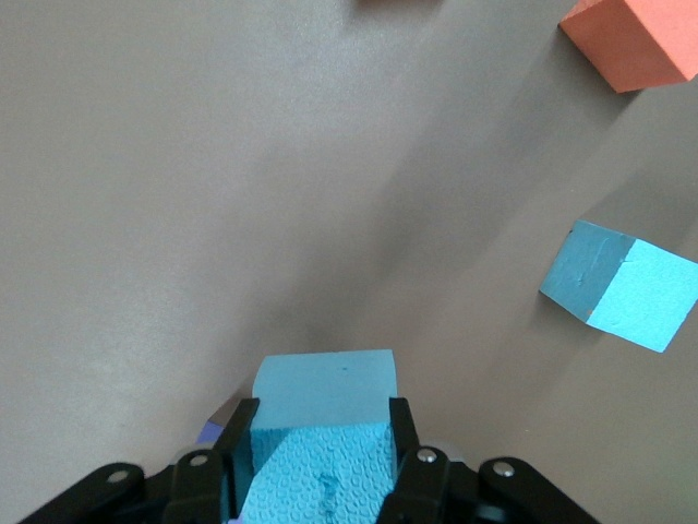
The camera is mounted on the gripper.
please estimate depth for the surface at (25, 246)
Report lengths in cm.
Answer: 28.8 cm from the camera.
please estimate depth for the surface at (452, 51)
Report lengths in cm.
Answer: 26.3 cm from the camera.
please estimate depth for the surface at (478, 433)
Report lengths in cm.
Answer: 34.9 cm from the camera.
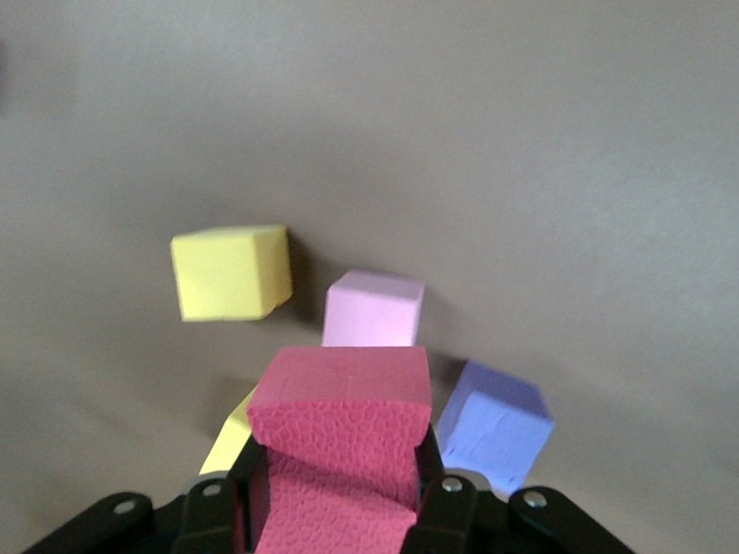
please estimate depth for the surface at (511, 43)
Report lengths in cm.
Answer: 31.0 cm from the camera.
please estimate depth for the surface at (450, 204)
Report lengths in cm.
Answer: 34.1 cm from the camera.
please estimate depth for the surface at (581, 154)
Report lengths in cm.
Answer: 31.7 cm from the camera.
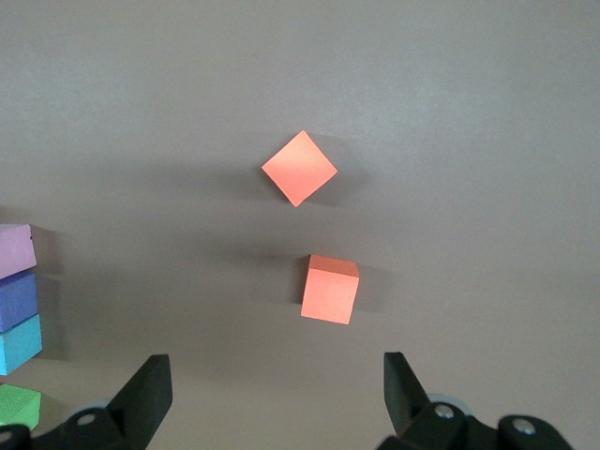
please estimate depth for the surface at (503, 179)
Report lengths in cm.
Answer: 44.4 cm from the camera.
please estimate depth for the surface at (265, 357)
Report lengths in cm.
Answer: 51.8 cm from the camera.
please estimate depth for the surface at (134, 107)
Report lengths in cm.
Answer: 45.2 cm from the camera.
